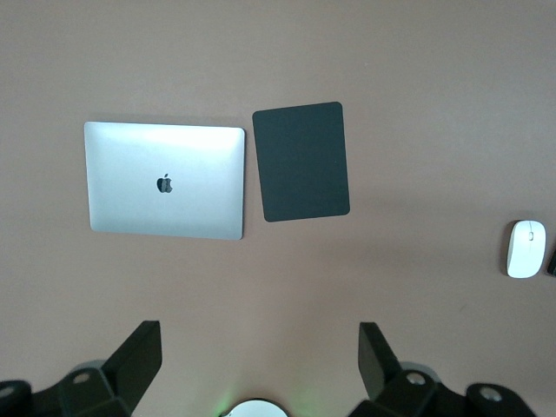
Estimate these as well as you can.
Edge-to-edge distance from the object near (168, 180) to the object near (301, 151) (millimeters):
18
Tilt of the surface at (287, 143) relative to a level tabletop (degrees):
1
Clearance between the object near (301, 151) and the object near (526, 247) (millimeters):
297
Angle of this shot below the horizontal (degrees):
79
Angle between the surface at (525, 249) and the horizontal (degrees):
3
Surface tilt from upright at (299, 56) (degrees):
90
